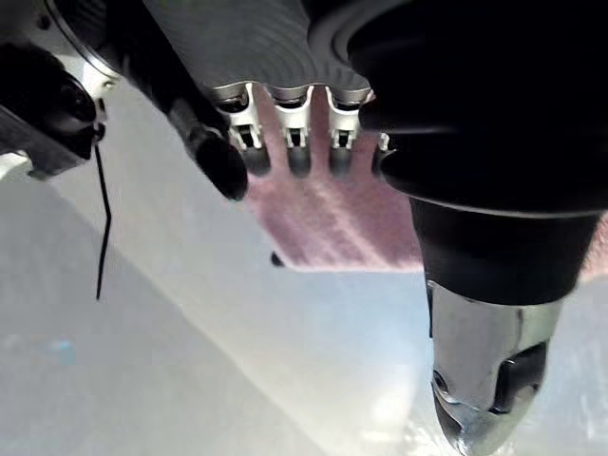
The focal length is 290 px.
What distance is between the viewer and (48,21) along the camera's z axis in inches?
3.99

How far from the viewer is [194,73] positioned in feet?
0.298

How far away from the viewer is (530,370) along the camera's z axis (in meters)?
0.072

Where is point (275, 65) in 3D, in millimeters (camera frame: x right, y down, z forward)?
(-10, -46, 77)

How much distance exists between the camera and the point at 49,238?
625 mm

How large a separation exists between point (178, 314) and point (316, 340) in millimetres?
329

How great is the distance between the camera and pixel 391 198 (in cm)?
16.9

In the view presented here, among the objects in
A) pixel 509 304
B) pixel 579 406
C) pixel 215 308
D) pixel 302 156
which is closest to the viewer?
pixel 509 304

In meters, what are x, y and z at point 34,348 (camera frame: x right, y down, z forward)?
(-0.581, 0.231, 0.594)

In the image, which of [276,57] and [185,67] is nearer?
[276,57]

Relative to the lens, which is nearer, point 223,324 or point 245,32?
point 245,32

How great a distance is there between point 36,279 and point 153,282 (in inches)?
9.71

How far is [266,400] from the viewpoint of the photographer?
2.020ft

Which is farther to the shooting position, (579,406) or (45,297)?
(45,297)

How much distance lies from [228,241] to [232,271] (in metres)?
0.070

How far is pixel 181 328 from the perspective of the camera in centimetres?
62.0

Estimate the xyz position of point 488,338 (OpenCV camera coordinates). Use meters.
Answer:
(0.043, 0.025, 0.070)

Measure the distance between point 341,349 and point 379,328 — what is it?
10.2 cm

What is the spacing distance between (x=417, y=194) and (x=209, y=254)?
0.450 metres

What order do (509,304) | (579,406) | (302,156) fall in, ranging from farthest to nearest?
(579,406) → (302,156) → (509,304)

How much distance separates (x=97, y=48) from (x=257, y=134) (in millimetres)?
71

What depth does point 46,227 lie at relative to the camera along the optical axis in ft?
2.040

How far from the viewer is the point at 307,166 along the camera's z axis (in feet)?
0.576
